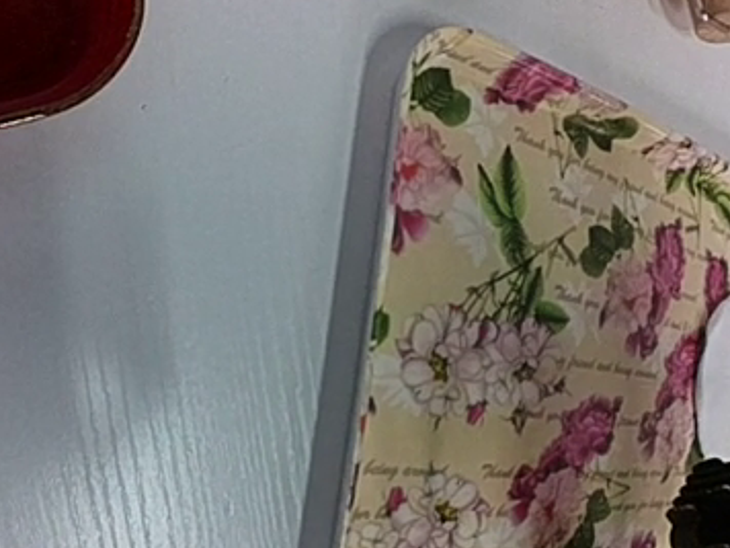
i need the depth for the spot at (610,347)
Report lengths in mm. 270 millimetres
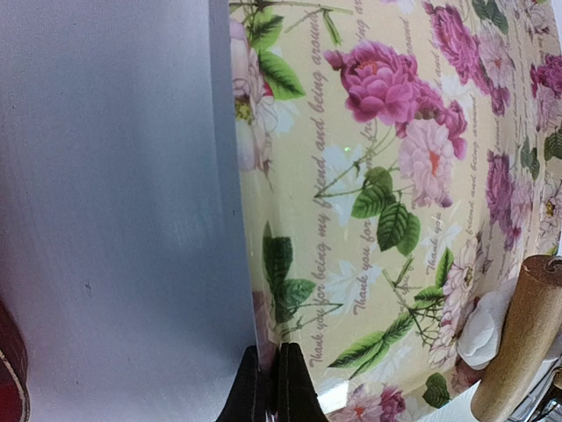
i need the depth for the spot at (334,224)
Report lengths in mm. 92 millimetres
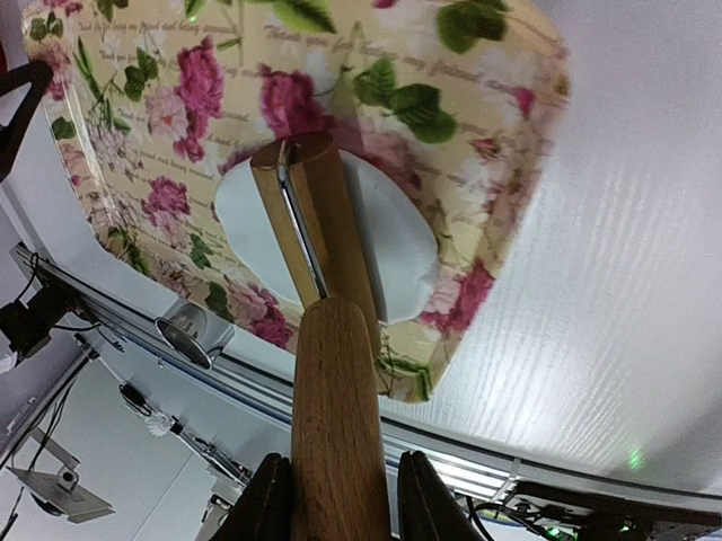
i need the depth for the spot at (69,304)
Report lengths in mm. 521 millimetres
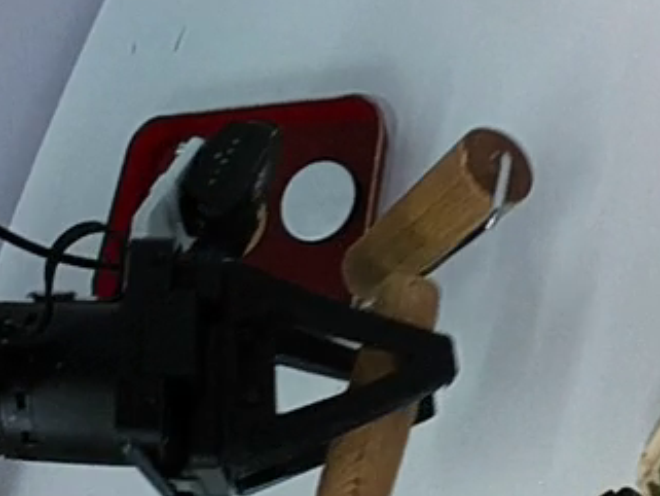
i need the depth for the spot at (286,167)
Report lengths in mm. 495 millimetres
